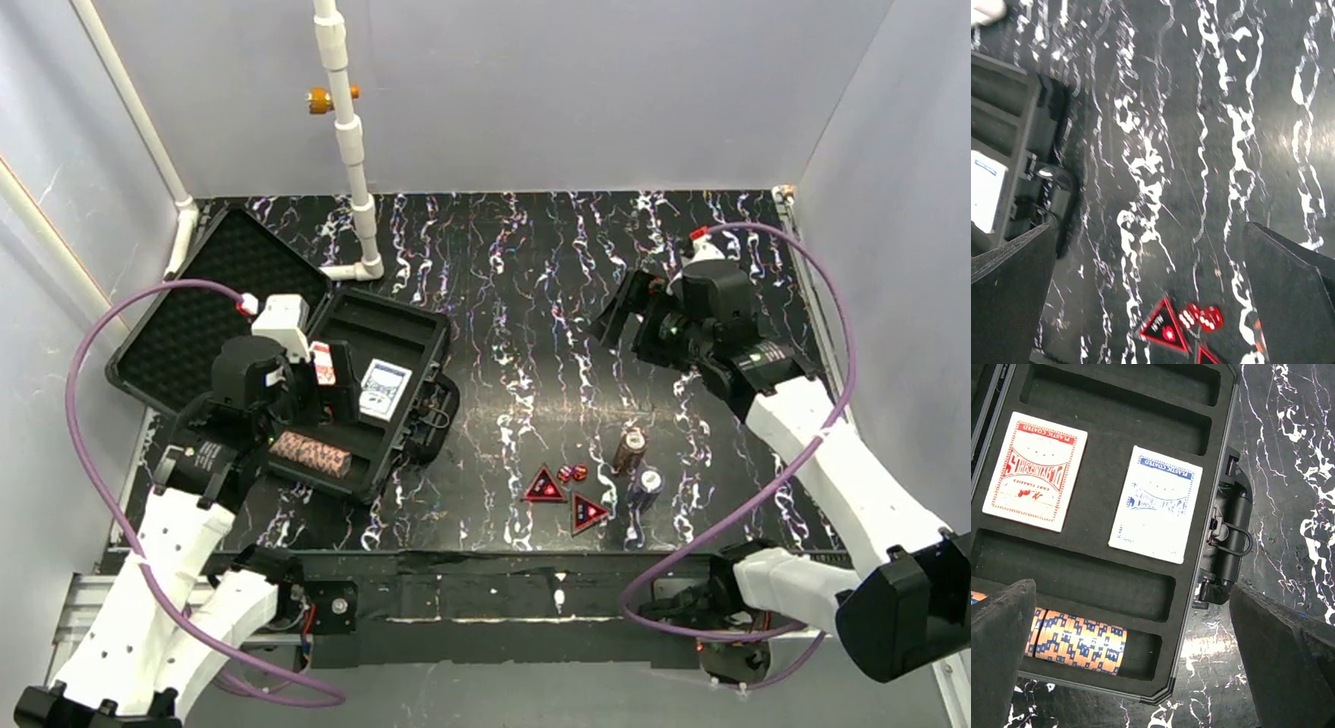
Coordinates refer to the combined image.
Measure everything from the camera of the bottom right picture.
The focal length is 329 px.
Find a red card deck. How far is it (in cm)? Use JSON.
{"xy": [1035, 470], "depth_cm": 27.3}
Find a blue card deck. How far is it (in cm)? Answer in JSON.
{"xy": [1155, 504], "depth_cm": 28.5}
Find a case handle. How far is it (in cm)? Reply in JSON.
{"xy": [1230, 538], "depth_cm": 33.3}
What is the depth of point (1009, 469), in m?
0.270
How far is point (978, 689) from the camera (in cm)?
9.7
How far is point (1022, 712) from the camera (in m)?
0.308
